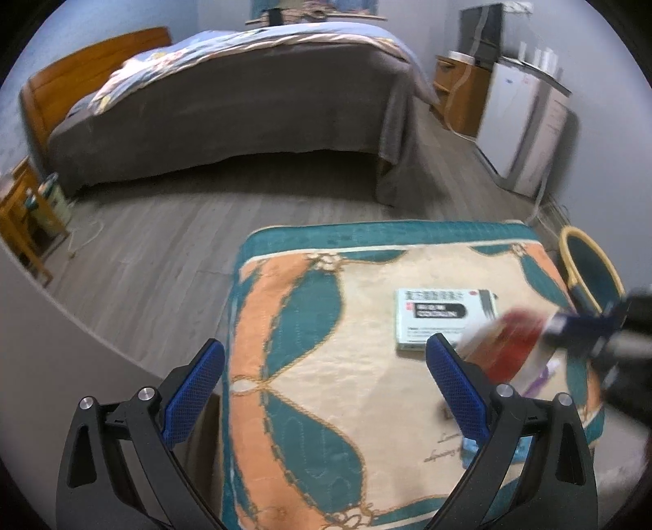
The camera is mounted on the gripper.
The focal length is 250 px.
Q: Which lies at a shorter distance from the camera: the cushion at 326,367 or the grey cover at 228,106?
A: The cushion
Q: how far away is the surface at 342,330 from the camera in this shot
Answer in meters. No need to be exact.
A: ~0.27 m
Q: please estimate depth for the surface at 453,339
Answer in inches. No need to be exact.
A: ~9 in
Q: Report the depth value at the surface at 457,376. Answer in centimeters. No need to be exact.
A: ~8 cm
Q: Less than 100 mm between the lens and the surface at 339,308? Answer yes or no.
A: No
